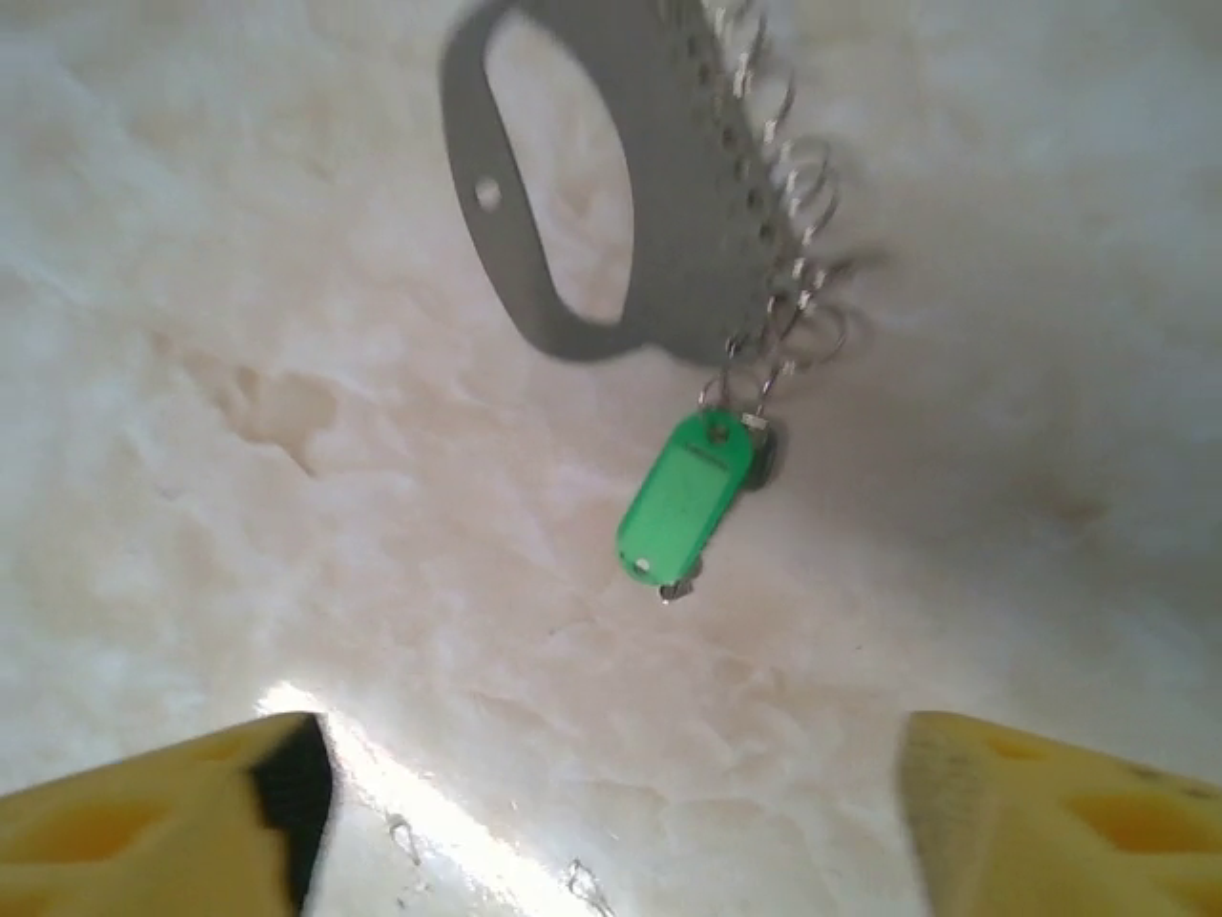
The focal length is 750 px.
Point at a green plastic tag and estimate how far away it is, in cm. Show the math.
Pixel: (694, 482)
Opposite edges: (636, 577), (734, 413)
Size in the image = √((734 − 636)² + (577 − 413)²) = 191 px
Actual size ≈ 4.9 cm
Distance from the camera = focal length × actual size / size in the image = 750 × 4.9 / 191 = 19.2 cm
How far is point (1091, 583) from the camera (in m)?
0.18
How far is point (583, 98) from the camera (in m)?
0.22
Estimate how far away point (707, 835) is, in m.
0.19
